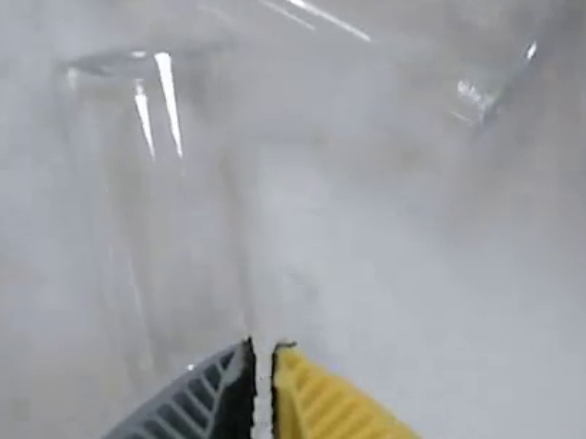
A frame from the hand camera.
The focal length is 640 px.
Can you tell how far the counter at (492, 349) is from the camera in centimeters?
18.4 centimetres
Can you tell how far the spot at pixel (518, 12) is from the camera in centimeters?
17.4 centimetres
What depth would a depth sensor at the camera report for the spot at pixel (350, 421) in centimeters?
10.8 centimetres
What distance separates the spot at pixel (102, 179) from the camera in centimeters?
18.7 centimetres
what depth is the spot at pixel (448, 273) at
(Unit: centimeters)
18.1 centimetres
